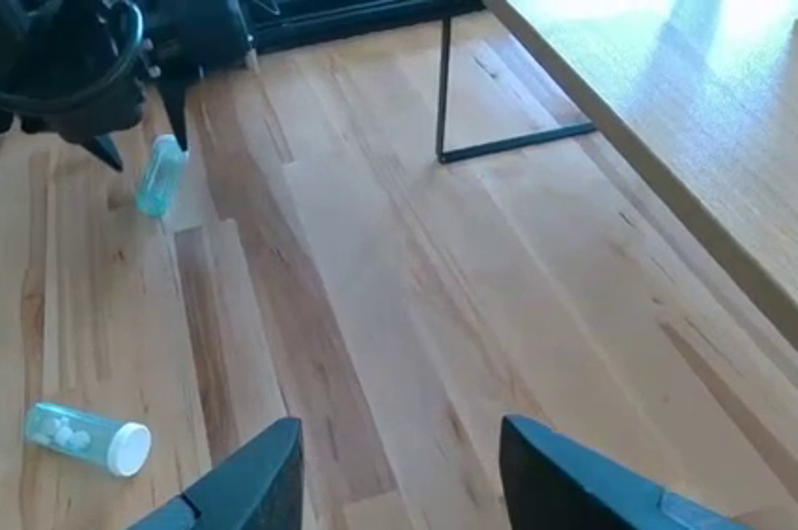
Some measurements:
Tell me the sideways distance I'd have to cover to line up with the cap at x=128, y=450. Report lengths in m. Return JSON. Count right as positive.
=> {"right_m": -0.13}
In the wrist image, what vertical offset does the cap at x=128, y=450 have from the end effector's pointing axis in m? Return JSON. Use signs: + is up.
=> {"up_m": -0.11}
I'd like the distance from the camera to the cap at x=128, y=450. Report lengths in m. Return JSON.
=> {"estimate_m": 0.30}
